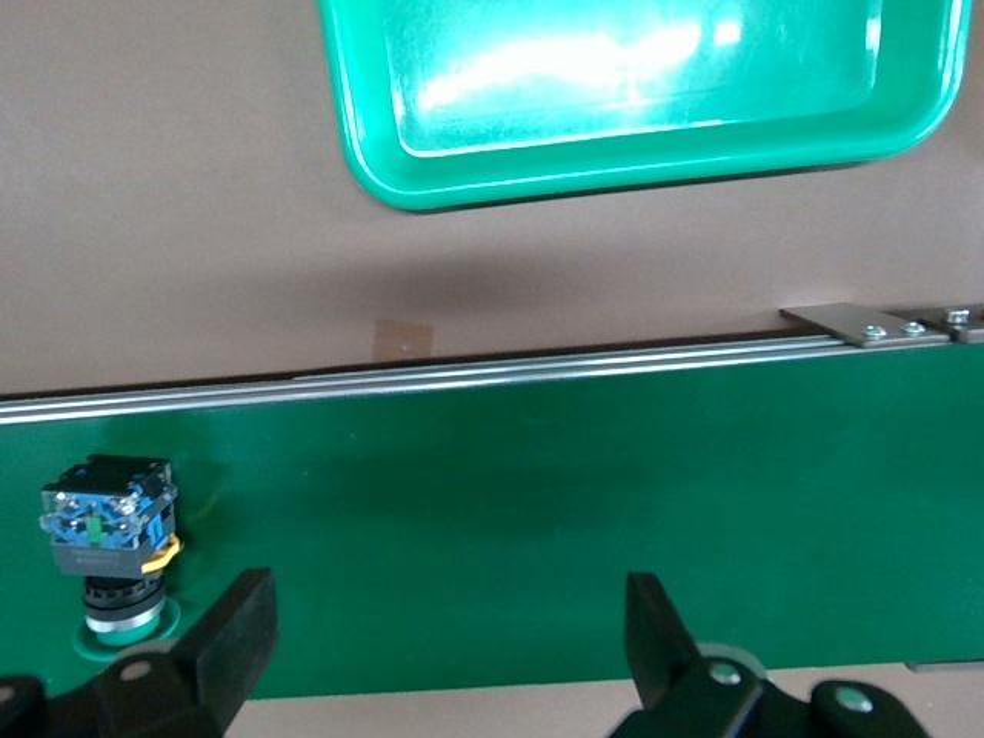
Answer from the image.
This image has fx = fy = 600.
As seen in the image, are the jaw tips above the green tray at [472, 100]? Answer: no
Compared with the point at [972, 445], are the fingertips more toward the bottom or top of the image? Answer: bottom
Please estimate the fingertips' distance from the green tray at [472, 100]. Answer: 20.8 cm
